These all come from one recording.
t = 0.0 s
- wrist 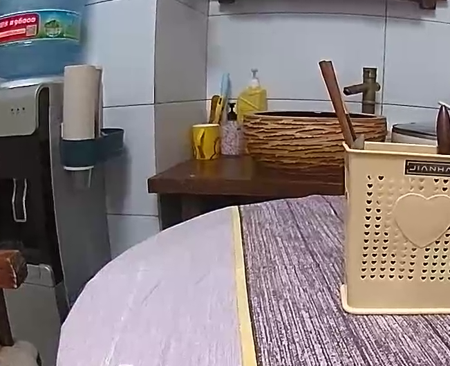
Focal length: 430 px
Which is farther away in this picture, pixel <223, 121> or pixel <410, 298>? pixel <223, 121>
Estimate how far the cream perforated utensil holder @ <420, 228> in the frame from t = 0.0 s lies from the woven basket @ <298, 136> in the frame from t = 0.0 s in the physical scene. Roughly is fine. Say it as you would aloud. sixty-six centimetres
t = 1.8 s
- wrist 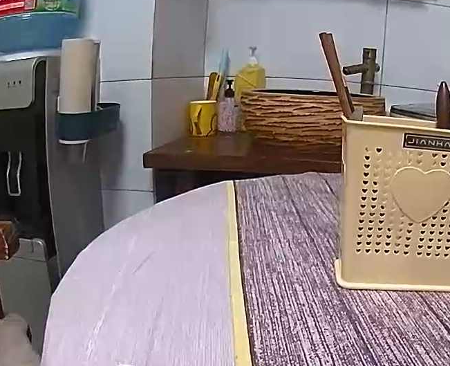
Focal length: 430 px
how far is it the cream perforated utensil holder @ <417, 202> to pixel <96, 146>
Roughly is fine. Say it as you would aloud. ninety-seven centimetres
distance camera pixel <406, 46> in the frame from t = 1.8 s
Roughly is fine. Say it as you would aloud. one hundred twenty-four centimetres
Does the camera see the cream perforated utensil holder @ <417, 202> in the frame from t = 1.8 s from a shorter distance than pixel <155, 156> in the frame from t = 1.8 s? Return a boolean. true
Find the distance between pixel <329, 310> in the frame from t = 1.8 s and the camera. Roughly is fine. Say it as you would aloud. thirty-four centimetres
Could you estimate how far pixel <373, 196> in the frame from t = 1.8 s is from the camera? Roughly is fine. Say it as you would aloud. thirty-five centimetres
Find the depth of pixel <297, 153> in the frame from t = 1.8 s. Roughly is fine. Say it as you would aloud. one hundred centimetres
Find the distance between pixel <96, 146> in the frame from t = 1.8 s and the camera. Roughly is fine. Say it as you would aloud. one hundred fifteen centimetres
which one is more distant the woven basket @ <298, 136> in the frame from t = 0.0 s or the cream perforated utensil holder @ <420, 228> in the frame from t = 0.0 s the woven basket
